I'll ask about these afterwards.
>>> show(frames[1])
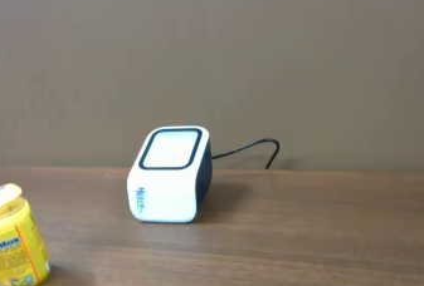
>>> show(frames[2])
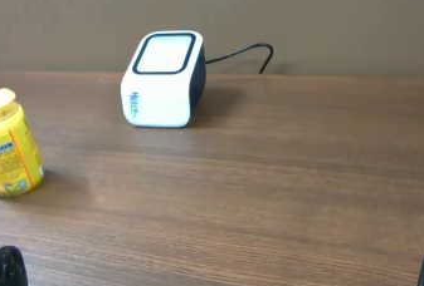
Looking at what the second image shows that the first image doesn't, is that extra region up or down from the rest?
down
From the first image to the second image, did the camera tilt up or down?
down
